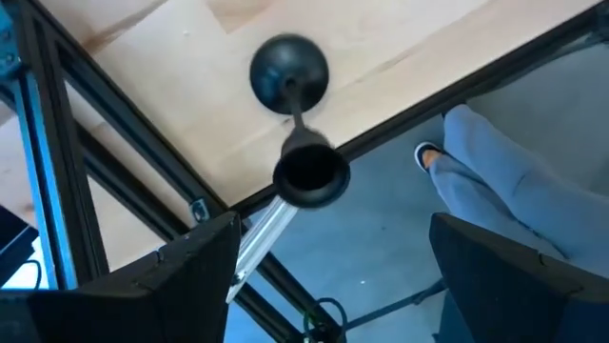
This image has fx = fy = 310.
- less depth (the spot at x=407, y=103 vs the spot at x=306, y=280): spot at x=407, y=103
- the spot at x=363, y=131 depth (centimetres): 31.7
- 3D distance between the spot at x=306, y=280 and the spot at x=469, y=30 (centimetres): 163.4
